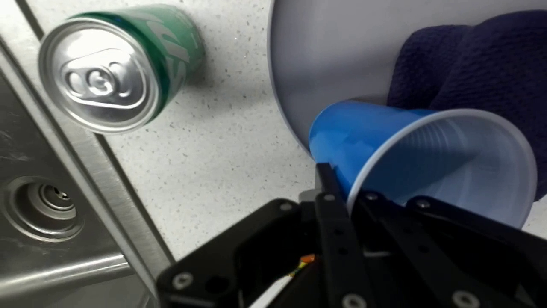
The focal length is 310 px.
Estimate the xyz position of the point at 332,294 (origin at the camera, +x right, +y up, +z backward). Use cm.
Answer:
(1.3, -3.3, -7.3)

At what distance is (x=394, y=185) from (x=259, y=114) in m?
0.121

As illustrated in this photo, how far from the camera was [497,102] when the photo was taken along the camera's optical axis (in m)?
0.191

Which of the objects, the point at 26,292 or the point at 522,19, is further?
the point at 26,292

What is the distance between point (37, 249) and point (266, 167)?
0.369m

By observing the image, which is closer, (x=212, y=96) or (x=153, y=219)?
(x=212, y=96)

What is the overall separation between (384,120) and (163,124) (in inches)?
7.47

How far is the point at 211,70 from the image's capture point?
0.809 feet

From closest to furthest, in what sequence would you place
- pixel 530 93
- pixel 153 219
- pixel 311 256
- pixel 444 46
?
pixel 311 256, pixel 530 93, pixel 444 46, pixel 153 219

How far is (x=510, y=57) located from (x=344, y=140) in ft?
0.365

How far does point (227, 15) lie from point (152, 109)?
4.47 inches

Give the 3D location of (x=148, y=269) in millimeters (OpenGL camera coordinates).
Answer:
(-140, -126, -343)

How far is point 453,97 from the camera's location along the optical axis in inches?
7.73

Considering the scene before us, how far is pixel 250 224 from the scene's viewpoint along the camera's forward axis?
111mm

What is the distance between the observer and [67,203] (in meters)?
0.446

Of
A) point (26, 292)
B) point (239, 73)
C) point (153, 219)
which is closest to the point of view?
point (239, 73)

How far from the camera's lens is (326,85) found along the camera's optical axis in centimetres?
25.1

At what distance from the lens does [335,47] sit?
23.9 cm

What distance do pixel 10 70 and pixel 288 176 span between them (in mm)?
238

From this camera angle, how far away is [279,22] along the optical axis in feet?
0.752

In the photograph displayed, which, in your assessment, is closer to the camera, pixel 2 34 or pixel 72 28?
pixel 72 28

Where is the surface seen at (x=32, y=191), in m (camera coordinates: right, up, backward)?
(-0.324, -0.050, -0.418)

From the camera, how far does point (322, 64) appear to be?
24.4 cm
